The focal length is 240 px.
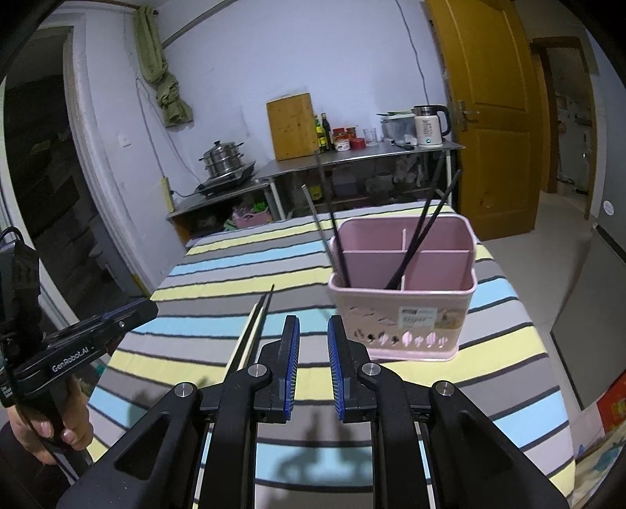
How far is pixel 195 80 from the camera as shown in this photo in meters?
1.246

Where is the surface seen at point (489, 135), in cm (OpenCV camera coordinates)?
(109.5, -77.9, 101.6)

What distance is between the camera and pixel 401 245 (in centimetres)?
27.7

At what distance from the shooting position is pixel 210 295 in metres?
0.469

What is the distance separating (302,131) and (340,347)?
1.602 metres

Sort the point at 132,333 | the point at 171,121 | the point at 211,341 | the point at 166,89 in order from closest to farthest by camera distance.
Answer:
1. the point at 211,341
2. the point at 132,333
3. the point at 166,89
4. the point at 171,121

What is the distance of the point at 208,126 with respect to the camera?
4.803ft

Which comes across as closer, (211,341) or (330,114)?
(211,341)

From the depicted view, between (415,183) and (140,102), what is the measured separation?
1956mm

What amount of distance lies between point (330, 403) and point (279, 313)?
0.586ft

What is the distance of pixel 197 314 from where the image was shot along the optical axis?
1.389 ft

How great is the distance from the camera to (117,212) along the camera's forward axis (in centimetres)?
101.4

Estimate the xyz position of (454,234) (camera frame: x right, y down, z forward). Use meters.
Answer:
(0.164, -0.032, 0.240)

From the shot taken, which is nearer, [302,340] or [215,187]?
[302,340]

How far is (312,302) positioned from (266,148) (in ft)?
4.933

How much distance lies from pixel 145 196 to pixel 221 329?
1265mm

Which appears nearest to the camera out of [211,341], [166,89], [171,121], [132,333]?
[211,341]

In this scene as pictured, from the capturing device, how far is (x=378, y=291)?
0.702 ft

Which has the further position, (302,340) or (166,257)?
(166,257)

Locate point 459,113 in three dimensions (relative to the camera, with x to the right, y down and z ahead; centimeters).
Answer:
(84.7, -85.1, 98.2)

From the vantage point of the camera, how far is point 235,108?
1398 mm

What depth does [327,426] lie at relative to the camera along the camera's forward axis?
8.37 inches

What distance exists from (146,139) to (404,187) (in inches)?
68.12
